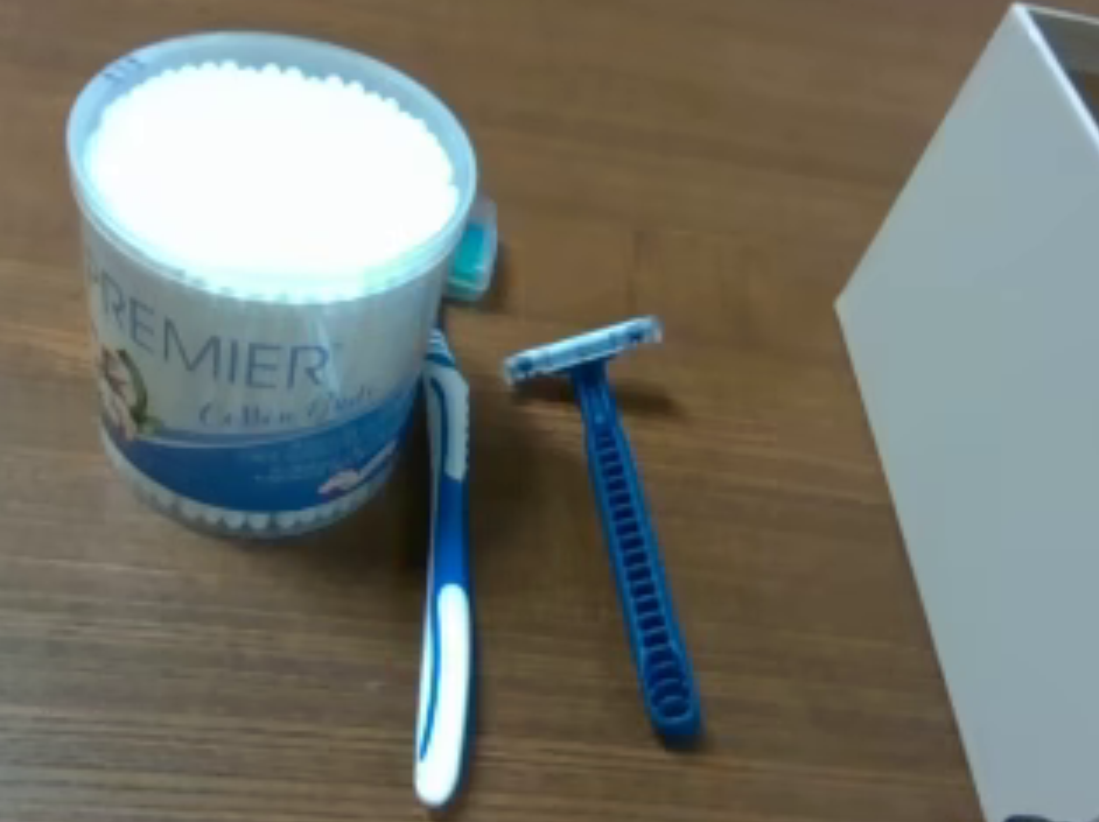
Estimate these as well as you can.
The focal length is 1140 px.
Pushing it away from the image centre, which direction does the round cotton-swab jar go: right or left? Left.
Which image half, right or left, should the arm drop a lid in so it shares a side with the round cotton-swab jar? Left.
